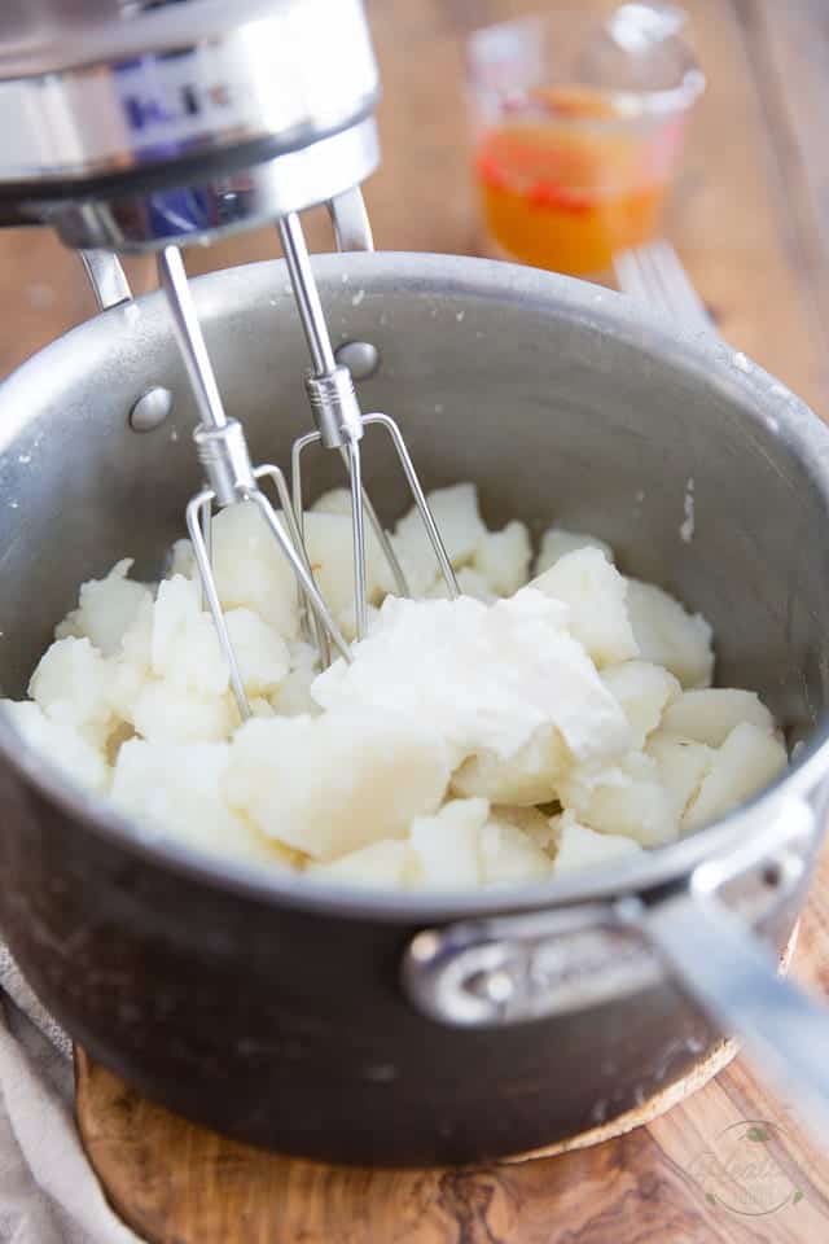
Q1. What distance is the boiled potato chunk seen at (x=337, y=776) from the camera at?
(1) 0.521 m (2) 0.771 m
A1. 1

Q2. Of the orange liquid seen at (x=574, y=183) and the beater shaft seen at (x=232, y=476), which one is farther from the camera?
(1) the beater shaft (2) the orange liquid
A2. 2

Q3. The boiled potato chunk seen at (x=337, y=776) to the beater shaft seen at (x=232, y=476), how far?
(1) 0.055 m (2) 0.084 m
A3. 2

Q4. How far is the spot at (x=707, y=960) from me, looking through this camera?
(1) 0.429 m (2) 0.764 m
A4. 1

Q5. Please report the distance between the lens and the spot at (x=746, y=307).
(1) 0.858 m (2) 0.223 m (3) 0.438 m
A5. 1

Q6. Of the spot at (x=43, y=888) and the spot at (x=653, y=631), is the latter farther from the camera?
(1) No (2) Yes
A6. 2

